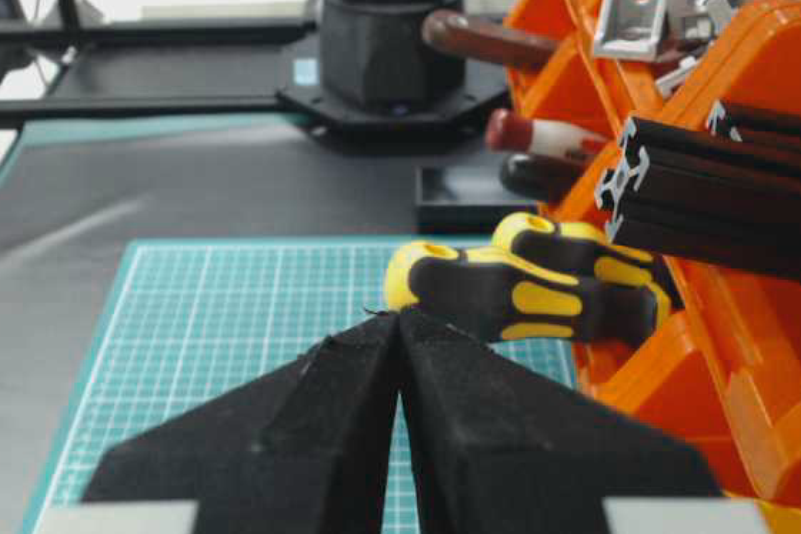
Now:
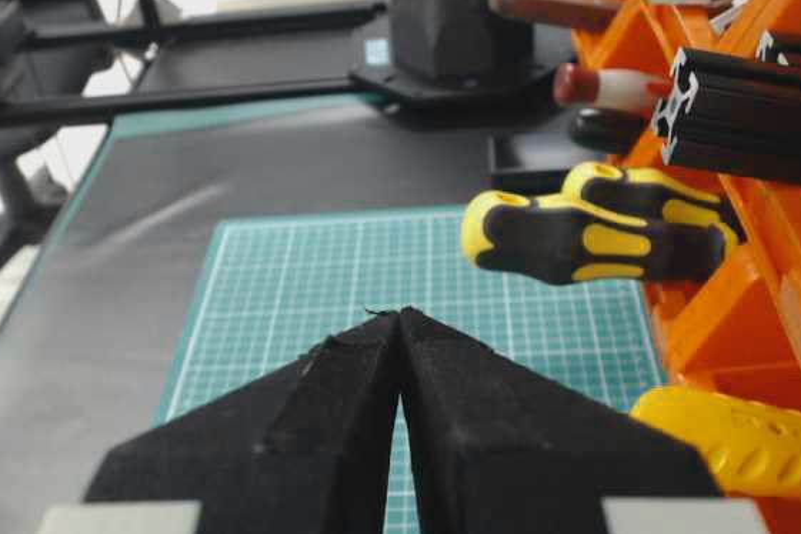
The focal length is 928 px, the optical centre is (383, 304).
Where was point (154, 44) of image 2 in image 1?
[73, 48]
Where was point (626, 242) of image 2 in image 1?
[556, 301]
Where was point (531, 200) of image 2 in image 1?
[460, 253]
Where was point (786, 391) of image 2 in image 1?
[714, 466]
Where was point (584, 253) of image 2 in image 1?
[514, 311]
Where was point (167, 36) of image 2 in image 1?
[87, 40]
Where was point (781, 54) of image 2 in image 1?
[734, 129]
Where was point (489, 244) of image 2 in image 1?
[413, 298]
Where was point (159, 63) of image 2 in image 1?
[76, 68]
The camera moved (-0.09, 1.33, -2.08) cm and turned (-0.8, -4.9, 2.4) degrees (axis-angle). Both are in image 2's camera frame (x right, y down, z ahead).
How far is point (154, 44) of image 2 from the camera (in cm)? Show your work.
Same point in image 1: (73, 48)
Lens distortion: small
With the camera's turn undone = (73, 48) rotated by (0.8, 4.9, -2.4) degrees = (148, 52)
Shift in y = 52 - 44 = 8 px, too small to triangulate
Depth ≈ 92.1 cm
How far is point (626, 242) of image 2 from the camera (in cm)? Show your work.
Same point in image 1: (556, 301)
Lens distortion: small
With the camera's turn undone = (556, 301) rotated by (0.8, 4.9, -2.4) degrees = (639, 279)
Shift in y = 279 - 242 = 37 px
Pixels from centre = 279 - 304 = -25 px
Depth = (focal length × move down - pixels from centre × move ahead) / shift = (928 × 1.33 - (-25) × (-2.08)) / 37 = (1234.24 - 52) / 37 = 1182.24 / 37 = 32.0 cm
